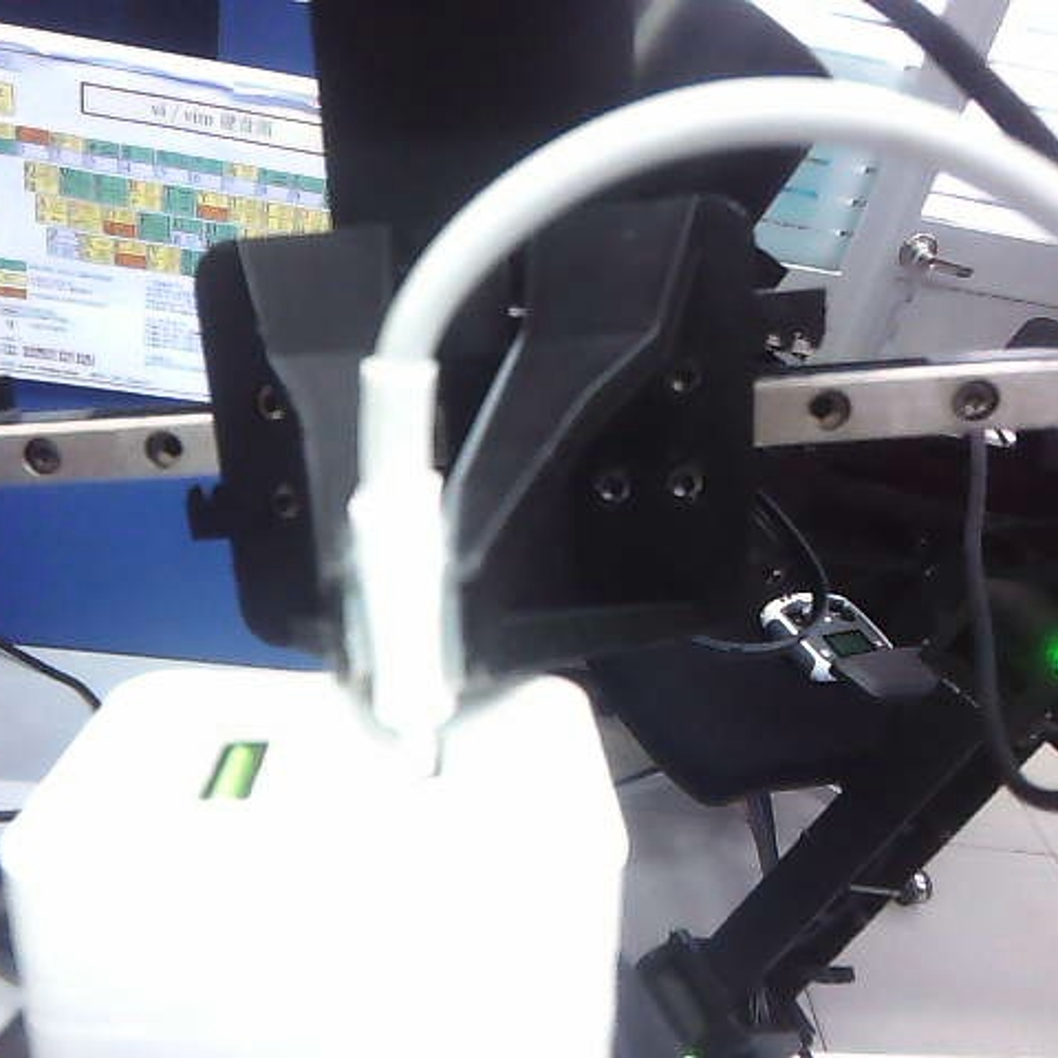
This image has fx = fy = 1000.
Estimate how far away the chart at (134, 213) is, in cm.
63.5
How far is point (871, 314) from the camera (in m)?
1.989
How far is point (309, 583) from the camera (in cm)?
15.3
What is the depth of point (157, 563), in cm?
76.4
